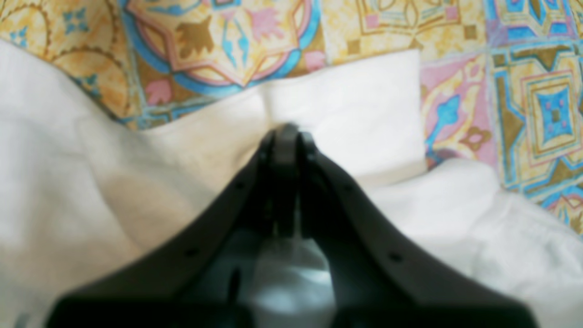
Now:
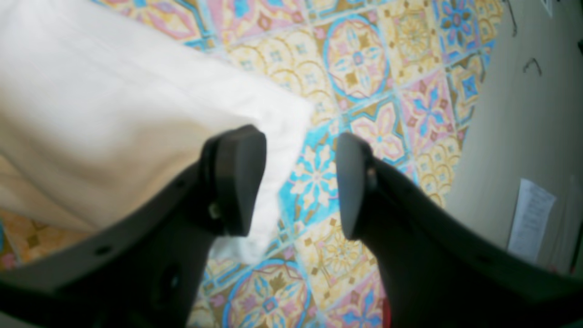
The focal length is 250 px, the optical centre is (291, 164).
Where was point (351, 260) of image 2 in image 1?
out of view
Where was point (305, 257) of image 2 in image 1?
out of view
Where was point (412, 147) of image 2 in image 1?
out of view
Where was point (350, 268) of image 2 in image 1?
out of view
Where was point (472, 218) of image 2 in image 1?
out of view
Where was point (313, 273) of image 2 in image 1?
out of view
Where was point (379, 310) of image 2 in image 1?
out of view
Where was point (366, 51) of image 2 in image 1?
out of view
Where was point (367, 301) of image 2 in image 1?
out of view
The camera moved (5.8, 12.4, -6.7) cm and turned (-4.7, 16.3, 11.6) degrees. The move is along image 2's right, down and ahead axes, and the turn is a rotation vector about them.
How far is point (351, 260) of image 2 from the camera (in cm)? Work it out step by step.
Same point in image 1: out of view, so can't triangulate
Depth by eye ≈ 27.8 cm
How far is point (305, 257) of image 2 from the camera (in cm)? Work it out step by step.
Same point in image 1: out of view, so can't triangulate
Depth by eye ≈ 25.2 cm
